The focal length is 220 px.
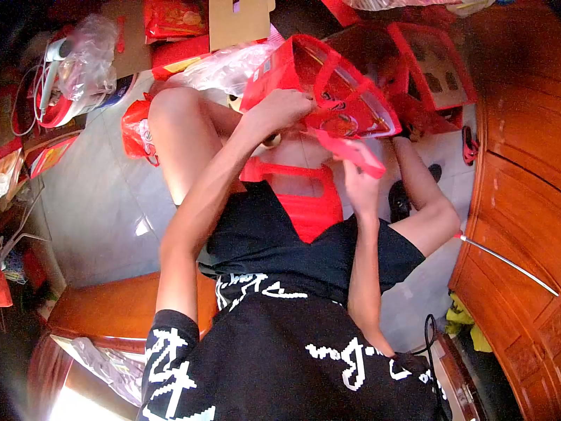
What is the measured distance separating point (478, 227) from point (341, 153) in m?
1.408

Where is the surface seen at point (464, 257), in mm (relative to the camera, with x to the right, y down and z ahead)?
(1417, 349, 1190)

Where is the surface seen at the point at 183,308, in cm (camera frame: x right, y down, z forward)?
(-12.6, 12.3, 23.7)

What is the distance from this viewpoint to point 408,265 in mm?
485

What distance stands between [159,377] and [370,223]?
0.394 meters

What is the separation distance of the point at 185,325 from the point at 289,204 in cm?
41.3

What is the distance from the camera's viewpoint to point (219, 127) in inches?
15.38

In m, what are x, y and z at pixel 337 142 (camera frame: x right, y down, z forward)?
(0.105, -0.127, 0.378)

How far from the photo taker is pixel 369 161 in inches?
14.24

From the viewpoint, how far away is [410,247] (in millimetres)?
490

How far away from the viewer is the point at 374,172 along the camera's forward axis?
35.7 cm

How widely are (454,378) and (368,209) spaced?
21.075ft

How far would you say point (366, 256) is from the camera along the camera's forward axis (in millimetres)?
381

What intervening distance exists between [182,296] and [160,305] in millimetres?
39

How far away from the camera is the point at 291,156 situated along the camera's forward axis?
82.4 centimetres

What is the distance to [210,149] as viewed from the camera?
33.4cm

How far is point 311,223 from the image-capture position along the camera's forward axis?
23.08 inches

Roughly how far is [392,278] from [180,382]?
1.767 feet
